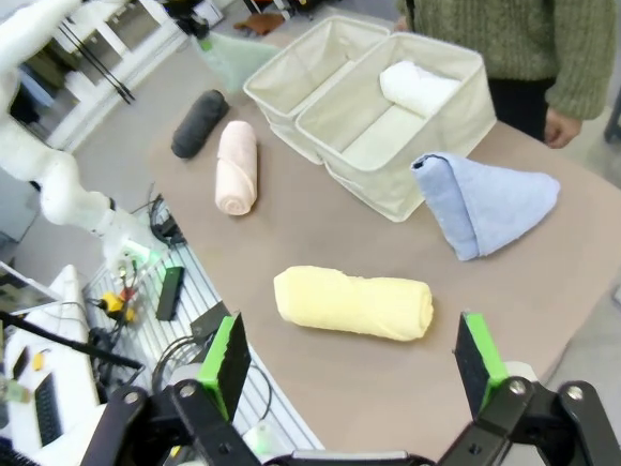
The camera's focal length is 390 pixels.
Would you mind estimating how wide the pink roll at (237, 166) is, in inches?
3.2
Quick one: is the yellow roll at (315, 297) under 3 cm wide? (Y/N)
N
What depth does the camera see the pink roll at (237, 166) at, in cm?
76.8
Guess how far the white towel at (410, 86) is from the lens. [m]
0.688
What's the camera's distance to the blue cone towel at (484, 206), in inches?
19.0
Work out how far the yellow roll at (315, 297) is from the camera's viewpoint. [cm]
54.3
